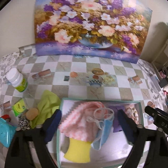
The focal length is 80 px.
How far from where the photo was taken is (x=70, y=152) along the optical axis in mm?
151

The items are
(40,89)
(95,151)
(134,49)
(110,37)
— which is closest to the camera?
(95,151)

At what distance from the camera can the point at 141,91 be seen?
31.0 cm

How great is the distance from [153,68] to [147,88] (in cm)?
28.5

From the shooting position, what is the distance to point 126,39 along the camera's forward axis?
315 mm

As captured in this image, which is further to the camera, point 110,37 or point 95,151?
point 110,37

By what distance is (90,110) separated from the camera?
21.5 cm

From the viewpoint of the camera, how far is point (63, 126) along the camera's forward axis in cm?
19.5

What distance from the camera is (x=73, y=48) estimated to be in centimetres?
35.8

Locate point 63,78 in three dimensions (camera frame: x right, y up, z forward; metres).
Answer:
(-0.083, 0.020, 0.306)

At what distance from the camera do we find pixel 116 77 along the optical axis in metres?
0.331

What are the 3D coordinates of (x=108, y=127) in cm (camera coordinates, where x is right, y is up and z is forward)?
(5.4, -9.9, 15.5)

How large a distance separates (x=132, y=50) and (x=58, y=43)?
1.279 ft

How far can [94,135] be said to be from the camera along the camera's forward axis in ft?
0.566

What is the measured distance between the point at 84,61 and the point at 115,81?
0.537ft

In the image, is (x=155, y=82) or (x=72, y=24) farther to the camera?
(x=155, y=82)

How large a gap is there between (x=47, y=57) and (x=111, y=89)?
1.123ft
